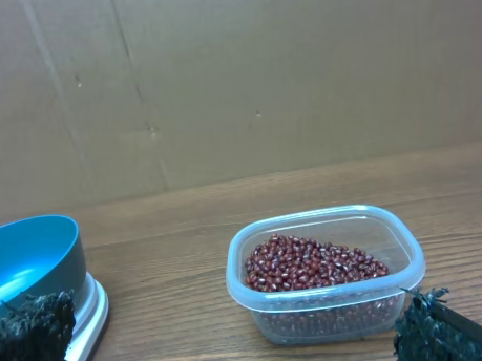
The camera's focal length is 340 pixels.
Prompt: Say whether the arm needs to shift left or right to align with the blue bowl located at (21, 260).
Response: Left!

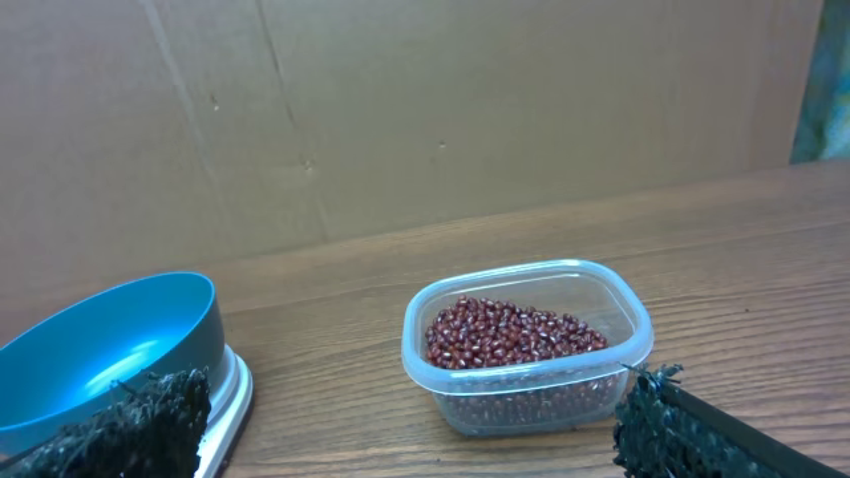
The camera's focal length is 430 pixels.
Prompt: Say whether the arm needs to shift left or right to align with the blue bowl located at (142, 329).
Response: Left!

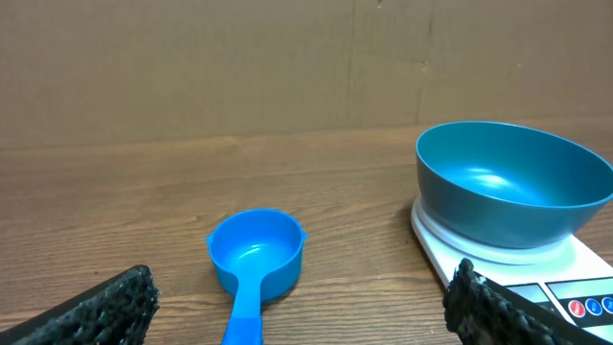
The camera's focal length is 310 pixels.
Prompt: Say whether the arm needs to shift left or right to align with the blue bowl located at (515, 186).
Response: Right!

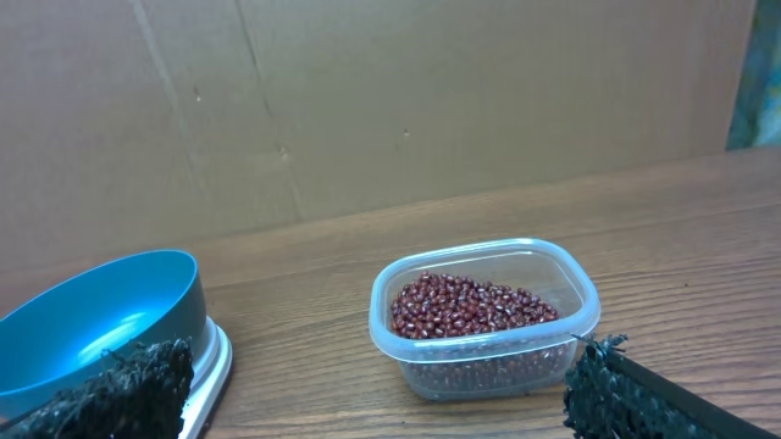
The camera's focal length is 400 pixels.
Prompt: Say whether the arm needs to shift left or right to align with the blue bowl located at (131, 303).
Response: Left!

